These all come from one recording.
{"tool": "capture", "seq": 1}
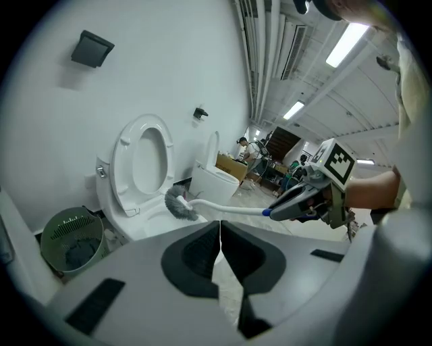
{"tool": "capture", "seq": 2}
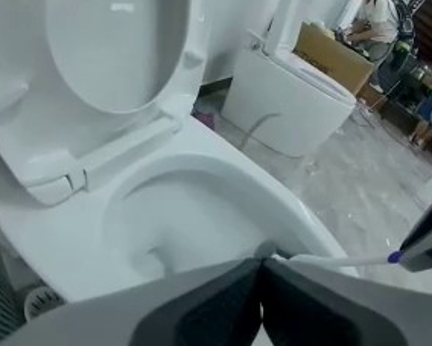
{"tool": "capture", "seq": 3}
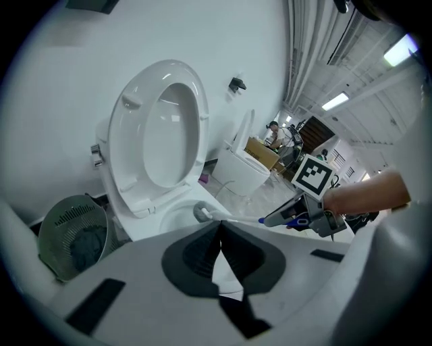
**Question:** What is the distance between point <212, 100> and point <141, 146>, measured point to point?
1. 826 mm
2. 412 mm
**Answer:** 1

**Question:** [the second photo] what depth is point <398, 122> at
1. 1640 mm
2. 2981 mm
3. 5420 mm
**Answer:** 2

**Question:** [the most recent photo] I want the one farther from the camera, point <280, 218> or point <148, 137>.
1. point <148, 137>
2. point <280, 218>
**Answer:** 1

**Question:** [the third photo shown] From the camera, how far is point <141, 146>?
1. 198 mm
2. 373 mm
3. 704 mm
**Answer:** 1

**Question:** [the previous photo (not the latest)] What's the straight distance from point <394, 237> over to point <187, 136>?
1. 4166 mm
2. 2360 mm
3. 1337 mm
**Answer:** 3

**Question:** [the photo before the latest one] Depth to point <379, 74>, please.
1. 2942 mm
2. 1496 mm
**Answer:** 1

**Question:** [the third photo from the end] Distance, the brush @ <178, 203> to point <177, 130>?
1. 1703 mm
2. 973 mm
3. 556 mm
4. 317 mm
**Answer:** 2

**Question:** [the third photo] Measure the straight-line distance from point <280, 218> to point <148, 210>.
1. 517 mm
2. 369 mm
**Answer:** 2

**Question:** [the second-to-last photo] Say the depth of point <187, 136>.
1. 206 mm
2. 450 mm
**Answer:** 2

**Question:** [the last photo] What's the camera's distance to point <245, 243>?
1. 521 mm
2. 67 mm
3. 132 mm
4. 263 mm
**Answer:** 2

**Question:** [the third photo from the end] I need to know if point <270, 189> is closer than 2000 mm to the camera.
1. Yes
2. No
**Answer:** 2

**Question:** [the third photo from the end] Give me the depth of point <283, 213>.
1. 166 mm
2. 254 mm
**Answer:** 1

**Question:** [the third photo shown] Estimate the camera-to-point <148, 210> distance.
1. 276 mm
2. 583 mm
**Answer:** 1

